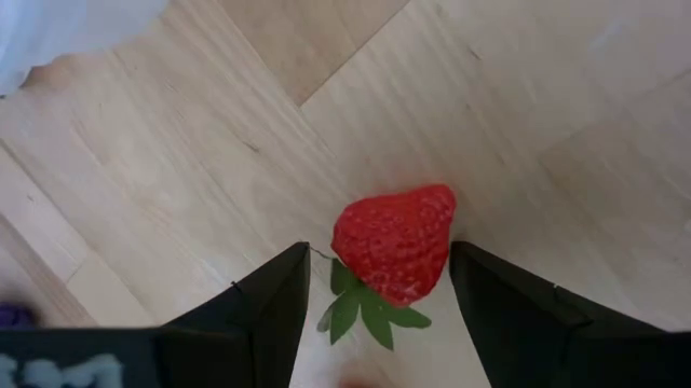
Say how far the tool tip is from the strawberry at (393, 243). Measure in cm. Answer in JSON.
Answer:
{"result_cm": 2.4}
